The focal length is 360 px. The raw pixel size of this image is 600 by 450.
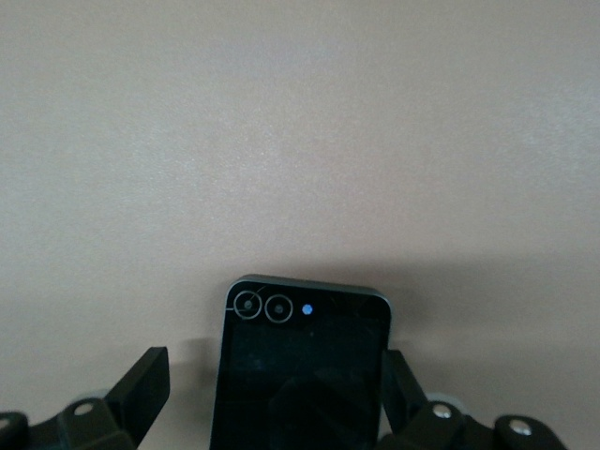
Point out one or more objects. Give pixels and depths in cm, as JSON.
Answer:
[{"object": "small black phone", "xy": [306, 375], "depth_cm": 15.7}]

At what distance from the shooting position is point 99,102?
0.171 meters

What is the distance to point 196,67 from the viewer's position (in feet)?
0.560

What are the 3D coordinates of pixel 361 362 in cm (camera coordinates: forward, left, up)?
(15.7, -2.6, -5.9)

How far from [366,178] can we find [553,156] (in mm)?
88

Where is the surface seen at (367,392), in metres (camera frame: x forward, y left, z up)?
(0.157, -0.028, -0.072)

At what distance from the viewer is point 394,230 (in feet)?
0.553

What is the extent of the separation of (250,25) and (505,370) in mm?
201

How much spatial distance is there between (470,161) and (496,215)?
0.091ft

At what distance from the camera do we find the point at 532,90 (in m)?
0.168

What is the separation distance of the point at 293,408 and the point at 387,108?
0.464 feet

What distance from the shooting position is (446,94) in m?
0.169

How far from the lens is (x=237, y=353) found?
157 millimetres

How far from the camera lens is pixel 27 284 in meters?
0.171

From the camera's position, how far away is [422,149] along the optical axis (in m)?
0.169
